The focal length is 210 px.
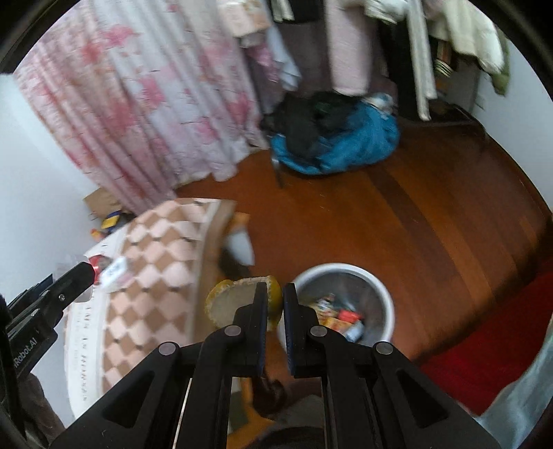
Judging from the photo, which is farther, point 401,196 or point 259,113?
point 259,113

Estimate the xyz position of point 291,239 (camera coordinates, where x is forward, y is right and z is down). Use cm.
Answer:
(86.2, 6.5, 2.1)

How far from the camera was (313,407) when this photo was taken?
1.551ft

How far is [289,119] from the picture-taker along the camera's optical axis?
0.810 metres

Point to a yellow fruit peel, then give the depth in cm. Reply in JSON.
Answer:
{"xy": [228, 301], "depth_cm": 12.8}

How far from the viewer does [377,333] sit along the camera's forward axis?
41.3 centimetres

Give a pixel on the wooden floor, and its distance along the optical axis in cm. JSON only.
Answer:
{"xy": [415, 214], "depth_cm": 76.3}

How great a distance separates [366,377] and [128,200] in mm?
1171

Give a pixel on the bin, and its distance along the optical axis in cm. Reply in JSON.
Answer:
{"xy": [387, 301], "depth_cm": 39.8}

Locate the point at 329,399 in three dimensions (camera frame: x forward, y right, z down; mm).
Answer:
(48, 16, 49)

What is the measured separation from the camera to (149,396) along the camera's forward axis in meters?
0.042

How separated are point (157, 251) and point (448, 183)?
3.988 feet

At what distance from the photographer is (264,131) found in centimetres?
109.1

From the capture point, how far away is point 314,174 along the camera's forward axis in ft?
3.316

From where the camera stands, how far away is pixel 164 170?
41.65 inches

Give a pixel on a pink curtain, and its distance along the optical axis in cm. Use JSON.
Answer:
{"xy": [145, 104], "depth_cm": 71.5}

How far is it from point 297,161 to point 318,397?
2.997 feet

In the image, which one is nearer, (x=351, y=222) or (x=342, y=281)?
(x=342, y=281)

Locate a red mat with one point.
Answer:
[484,359]

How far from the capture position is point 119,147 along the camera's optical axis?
29.10 inches

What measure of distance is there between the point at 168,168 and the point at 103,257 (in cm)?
82.7

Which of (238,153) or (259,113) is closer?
(259,113)
